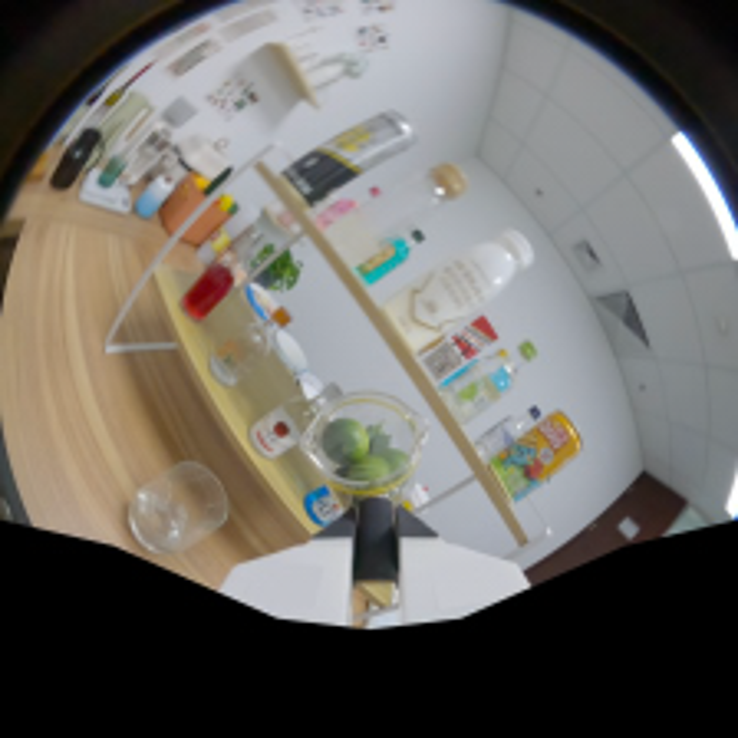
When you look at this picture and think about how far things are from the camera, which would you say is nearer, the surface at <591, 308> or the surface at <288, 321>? The surface at <288, 321> is closer to the camera.
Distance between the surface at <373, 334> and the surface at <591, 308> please Approximately 1.85 meters.
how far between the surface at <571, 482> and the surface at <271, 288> 2.77 meters
